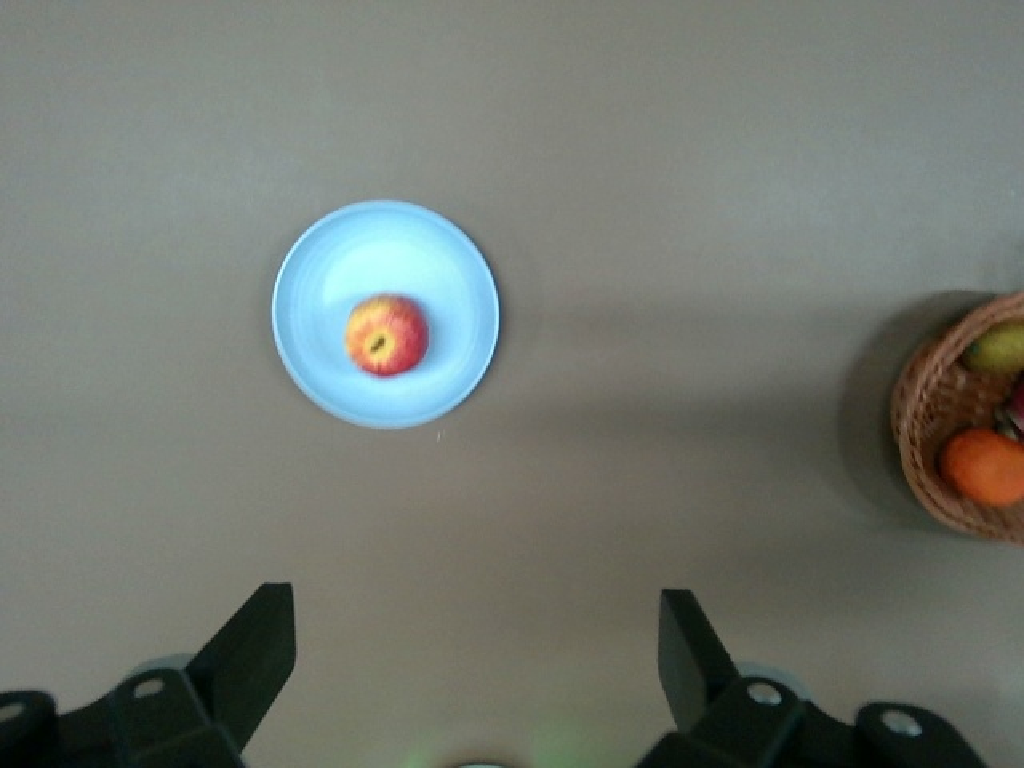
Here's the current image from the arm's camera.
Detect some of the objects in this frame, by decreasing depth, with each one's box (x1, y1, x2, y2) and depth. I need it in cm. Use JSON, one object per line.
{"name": "brown wicker basket", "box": [891, 293, 1024, 544], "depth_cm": 60.3}
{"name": "orange fruit", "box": [939, 427, 1024, 506], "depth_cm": 57.4}
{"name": "blue plate", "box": [272, 200, 499, 429], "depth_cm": 55.1}
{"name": "red apple", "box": [344, 294, 429, 376], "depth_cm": 51.7}

